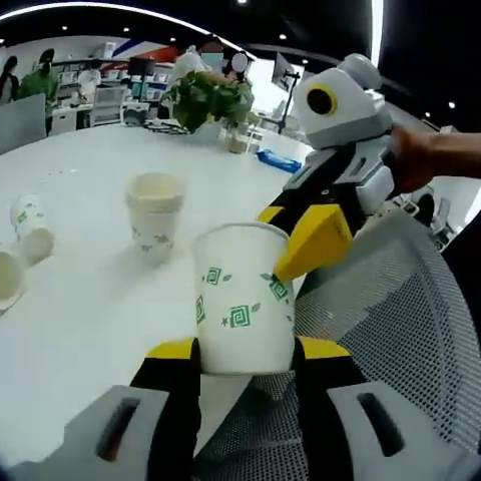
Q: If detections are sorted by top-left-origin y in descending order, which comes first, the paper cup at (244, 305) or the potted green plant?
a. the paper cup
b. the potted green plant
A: a
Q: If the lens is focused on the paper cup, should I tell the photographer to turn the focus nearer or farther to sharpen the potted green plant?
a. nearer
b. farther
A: b
